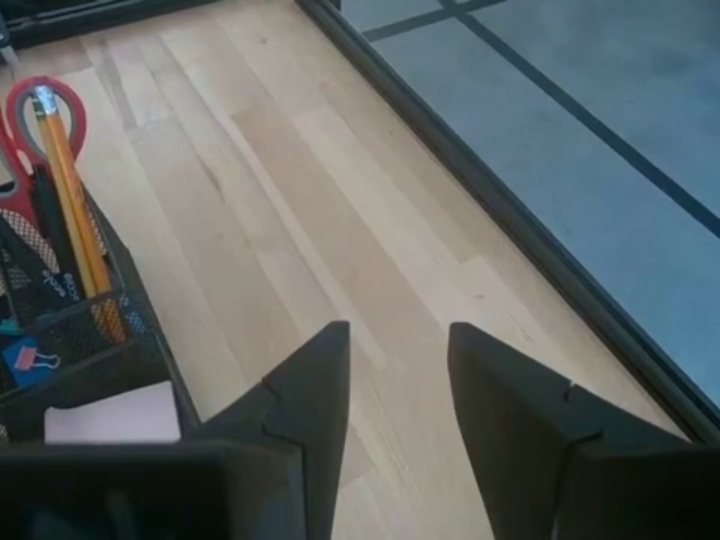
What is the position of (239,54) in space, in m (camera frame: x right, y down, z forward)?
(-0.125, -0.223, 0.506)

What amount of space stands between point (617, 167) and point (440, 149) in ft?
4.507

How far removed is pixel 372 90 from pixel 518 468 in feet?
1.517

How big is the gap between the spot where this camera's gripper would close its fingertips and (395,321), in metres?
0.247

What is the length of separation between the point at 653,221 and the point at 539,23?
39.45 inches

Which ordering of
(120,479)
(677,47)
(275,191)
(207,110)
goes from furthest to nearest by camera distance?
(677,47) > (207,110) > (275,191) > (120,479)

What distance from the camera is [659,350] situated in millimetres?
332

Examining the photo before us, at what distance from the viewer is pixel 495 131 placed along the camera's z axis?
1617 mm

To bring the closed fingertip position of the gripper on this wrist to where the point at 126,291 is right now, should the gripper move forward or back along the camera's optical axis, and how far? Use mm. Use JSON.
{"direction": "forward", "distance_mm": 177}

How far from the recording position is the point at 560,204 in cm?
146.8

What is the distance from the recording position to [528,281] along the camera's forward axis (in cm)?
37.8

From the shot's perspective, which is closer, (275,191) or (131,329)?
(131,329)

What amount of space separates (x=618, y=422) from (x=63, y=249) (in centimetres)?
30.1

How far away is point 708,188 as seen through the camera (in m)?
1.536

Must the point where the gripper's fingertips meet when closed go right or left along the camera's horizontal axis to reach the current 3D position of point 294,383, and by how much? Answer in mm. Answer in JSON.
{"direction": "left", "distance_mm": 21}

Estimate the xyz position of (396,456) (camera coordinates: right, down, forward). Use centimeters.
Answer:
(2.3, 11.6, 30.6)

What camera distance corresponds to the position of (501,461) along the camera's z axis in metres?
0.079

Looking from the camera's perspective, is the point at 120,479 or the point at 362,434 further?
the point at 362,434

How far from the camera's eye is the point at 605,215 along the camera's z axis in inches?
57.37

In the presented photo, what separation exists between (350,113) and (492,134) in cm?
125.9

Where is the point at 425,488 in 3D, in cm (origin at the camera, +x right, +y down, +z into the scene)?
(4.0, 13.2, 29.7)

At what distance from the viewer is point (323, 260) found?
380 mm

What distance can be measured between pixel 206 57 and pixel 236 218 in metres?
0.212

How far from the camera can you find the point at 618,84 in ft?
5.850

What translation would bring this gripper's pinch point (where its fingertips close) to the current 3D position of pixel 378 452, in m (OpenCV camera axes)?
(0.001, 0.096, 0.198)

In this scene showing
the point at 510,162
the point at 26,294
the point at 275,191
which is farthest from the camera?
the point at 510,162

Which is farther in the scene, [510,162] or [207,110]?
[510,162]
